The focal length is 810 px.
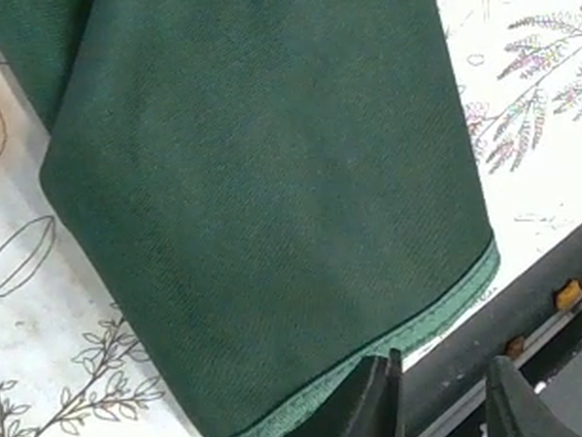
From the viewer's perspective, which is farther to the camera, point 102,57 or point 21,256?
point 21,256

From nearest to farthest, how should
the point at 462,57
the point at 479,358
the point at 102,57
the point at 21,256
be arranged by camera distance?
1. the point at 102,57
2. the point at 21,256
3. the point at 462,57
4. the point at 479,358

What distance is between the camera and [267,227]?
177mm

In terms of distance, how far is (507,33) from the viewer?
215 millimetres

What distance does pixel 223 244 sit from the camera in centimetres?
17.5

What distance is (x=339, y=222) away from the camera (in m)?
0.18

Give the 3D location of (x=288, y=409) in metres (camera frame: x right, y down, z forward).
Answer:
(0.000, 0.044, 0.187)

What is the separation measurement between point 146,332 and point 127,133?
4.4 cm

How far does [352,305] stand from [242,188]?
1.45 inches

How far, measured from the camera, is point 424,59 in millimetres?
185

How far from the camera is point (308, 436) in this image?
0.10 metres

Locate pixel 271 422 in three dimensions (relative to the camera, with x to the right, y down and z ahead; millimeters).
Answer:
(-4, 46, 187)

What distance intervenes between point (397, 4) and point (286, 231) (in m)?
0.06

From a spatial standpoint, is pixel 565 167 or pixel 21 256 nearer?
pixel 21 256

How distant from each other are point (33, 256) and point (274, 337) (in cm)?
5.3

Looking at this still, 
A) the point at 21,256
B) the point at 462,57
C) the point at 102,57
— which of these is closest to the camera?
the point at 102,57

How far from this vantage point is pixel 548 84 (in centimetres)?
22.3

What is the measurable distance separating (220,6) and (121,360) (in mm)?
82

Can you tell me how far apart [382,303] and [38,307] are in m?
0.07

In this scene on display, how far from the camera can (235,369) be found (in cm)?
18.2

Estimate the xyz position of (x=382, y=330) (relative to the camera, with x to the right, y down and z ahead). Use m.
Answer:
(0.022, 0.026, 0.189)

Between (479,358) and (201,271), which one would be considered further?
(479,358)

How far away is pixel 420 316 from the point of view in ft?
0.63
